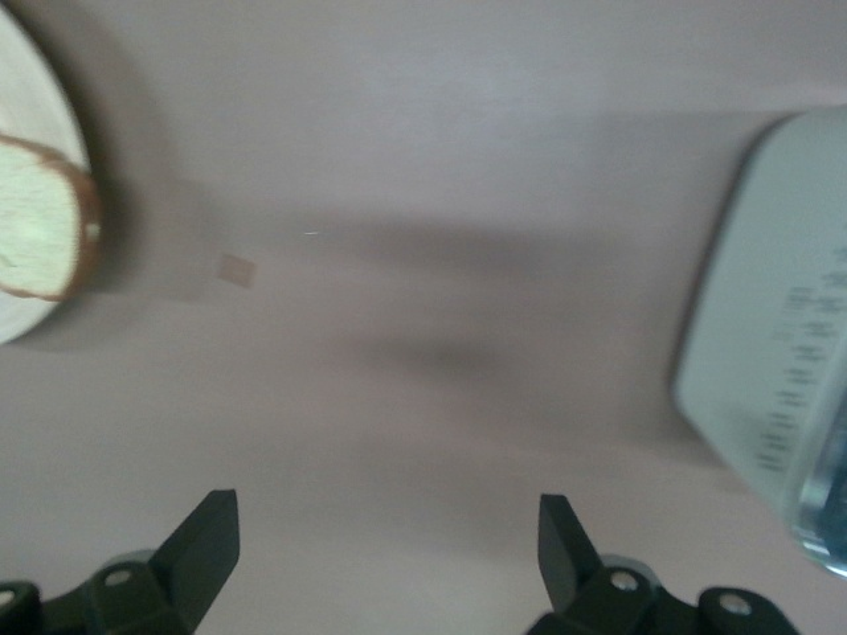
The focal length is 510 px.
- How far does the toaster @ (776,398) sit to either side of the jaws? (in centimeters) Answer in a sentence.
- To line the gripper up with the toaster @ (776,398), it needs to move 20.7 centimeters right.
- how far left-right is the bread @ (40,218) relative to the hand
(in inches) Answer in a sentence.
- The lateral offset of the bread @ (40,218) from the gripper fingertips is 11.8 inches left.
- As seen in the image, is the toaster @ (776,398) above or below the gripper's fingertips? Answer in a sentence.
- In the image, the toaster @ (776,398) is above the gripper's fingertips.
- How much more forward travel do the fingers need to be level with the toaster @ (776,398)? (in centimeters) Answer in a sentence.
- Along the tool axis, the toaster @ (776,398) sits beyond the tool tip by 11.8 centimeters.
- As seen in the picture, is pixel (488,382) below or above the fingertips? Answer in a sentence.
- In the picture, pixel (488,382) is above the fingertips.
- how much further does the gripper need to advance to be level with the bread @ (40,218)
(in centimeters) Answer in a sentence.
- The fingertips would draw level with the bread @ (40,218) after a forward move of 26.3 centimeters.
